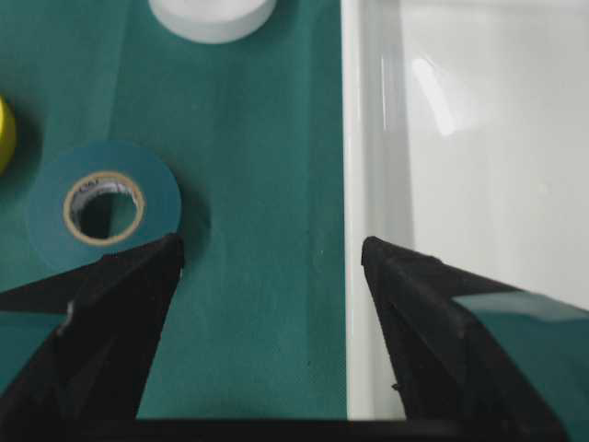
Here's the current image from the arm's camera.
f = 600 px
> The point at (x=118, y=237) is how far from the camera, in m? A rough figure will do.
Roughly 0.28 metres.
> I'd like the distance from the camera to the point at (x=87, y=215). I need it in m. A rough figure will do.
Maybe 0.30 metres.
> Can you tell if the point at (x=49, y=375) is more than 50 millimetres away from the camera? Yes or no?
Yes.
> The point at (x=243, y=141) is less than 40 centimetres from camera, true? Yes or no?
Yes.
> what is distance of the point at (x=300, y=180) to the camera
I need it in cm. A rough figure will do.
Roughly 31 centimetres from the viewpoint.
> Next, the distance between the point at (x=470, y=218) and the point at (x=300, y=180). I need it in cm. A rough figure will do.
About 9 centimetres, straight-line.
